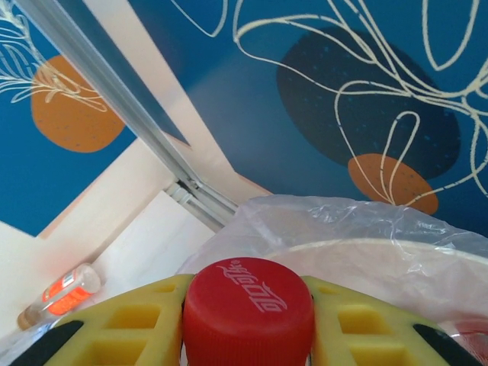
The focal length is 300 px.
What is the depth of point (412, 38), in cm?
11.2
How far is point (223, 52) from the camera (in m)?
0.210
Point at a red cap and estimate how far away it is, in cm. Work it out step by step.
Position in the image: (248, 301)
Opposite edges: (184, 311), (313, 311)
Size in pixels = 313 − 184 = 129 px
Physical size ≈ 3.0 cm
Distance = focal length × physical size / size in pixels = 300 × 3.0 / 129 = 7.0 cm
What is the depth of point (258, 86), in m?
0.213
